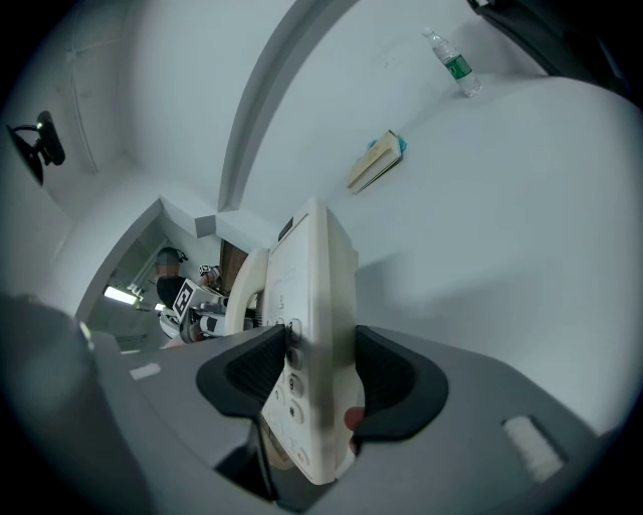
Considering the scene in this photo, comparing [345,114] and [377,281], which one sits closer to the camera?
[377,281]

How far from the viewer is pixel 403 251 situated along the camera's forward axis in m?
0.240

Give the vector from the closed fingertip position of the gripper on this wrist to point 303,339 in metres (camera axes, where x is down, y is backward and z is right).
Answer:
(-0.004, 0.025, -0.004)

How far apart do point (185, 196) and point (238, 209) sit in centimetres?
56.7

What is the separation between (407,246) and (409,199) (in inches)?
4.84

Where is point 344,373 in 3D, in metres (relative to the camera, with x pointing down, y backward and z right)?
(0.073, -0.079, 0.013)

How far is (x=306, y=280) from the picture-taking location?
0.093 metres

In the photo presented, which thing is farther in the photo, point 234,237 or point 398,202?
point 234,237

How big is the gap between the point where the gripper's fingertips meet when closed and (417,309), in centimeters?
14.3

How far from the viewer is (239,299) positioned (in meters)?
0.133

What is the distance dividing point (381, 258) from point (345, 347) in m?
0.223

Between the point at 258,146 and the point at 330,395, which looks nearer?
the point at 330,395

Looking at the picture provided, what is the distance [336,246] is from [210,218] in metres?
1.682

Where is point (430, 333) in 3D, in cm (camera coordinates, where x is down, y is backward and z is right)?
(8.8, -13.9, 12.2)

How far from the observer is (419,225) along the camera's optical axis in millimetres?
234

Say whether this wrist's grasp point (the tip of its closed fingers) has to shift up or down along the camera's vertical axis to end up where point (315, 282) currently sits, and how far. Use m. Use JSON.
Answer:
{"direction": "up", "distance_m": 0.037}

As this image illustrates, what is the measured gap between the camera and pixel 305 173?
0.941 metres

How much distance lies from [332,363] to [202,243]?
9.240 ft

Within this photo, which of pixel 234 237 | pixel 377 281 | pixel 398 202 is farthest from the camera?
pixel 234 237

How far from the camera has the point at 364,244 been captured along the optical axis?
350 millimetres

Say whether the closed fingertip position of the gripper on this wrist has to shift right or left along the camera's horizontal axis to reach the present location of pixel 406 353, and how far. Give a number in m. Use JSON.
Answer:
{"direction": "right", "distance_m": 0.043}

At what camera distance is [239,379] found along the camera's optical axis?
1.92 inches

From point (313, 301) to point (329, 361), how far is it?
35 mm

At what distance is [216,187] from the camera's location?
1058mm

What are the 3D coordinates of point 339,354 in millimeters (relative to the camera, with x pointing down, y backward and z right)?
(59, -80, 10)

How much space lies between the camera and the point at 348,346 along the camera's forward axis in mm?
89

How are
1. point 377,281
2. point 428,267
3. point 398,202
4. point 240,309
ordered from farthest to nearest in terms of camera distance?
point 398,202
point 377,281
point 428,267
point 240,309
